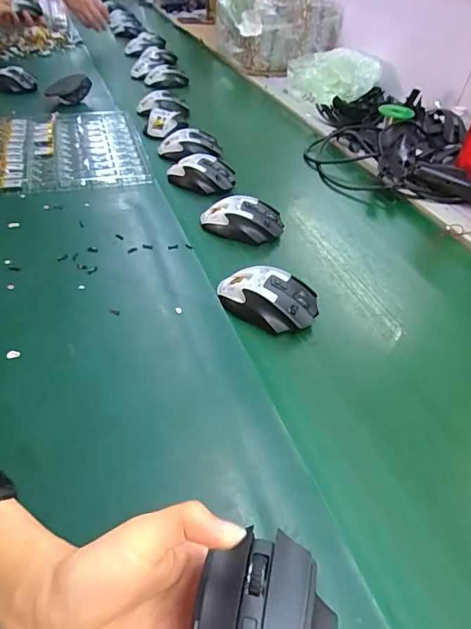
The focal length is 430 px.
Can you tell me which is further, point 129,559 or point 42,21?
point 42,21

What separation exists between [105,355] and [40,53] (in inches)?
47.97

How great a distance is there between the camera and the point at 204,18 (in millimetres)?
1597

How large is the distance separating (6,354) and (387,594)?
1.243ft

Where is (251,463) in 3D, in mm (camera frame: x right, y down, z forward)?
(13, 123, 364)

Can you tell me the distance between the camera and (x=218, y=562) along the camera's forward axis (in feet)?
0.789

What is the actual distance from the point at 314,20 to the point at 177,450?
123.5 centimetres

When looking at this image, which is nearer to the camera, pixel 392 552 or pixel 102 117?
pixel 392 552

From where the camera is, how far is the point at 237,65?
1.264 m

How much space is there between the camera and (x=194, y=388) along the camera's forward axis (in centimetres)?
41.1

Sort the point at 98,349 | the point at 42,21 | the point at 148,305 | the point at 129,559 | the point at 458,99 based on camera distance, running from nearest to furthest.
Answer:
the point at 129,559
the point at 98,349
the point at 148,305
the point at 458,99
the point at 42,21

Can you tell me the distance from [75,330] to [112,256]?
137 mm

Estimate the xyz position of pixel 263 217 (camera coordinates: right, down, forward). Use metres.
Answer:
(0.039, -0.137, 0.609)

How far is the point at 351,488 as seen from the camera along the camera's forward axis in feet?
1.214

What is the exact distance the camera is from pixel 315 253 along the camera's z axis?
606 mm

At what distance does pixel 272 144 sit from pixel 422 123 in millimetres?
411

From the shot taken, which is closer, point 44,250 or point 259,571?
point 259,571

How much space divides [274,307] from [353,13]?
1067mm

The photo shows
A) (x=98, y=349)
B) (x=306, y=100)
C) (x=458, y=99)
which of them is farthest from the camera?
(x=306, y=100)

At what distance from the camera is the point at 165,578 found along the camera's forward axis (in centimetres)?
23.3

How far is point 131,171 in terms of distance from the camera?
28.02 inches

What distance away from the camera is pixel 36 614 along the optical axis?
213mm

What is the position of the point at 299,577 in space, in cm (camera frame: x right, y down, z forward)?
(3.3, 13.6, 23.2)
